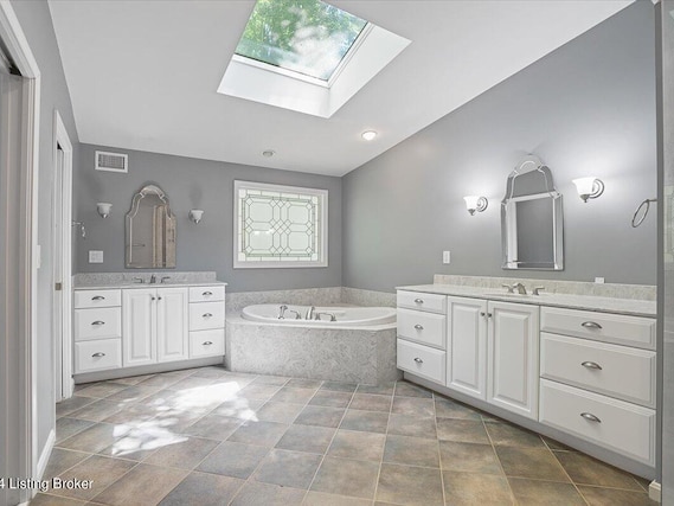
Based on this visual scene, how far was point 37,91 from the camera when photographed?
5.53ft

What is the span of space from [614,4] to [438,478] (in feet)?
9.77

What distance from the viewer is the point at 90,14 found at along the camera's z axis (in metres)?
2.17

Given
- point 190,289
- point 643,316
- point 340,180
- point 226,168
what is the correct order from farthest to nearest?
point 340,180 > point 226,168 > point 190,289 > point 643,316

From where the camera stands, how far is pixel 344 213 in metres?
5.09

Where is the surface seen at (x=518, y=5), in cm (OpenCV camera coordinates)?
(113, -154, 230)

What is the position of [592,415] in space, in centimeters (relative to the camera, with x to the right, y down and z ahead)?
(136, 86, 196)

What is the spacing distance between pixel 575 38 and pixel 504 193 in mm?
1158

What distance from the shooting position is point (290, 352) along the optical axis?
340cm

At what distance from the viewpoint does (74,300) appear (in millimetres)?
3102

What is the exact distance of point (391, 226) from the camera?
14.0 feet

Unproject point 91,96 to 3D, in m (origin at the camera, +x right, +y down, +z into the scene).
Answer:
(-1.94, -1.24, 2.94)

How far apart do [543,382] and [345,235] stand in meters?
3.23

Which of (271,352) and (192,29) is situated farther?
(271,352)

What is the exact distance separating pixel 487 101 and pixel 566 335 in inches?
83.1

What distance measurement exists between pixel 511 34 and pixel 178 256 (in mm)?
3645

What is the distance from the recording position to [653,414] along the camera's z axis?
1.74 meters

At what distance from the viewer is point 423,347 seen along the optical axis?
3.04 meters

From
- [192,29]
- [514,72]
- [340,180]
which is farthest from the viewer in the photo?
[340,180]

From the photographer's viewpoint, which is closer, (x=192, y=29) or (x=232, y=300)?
(x=192, y=29)

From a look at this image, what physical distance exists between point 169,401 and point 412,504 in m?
1.97

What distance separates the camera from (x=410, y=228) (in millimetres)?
3997

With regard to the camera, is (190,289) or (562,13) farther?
(190,289)
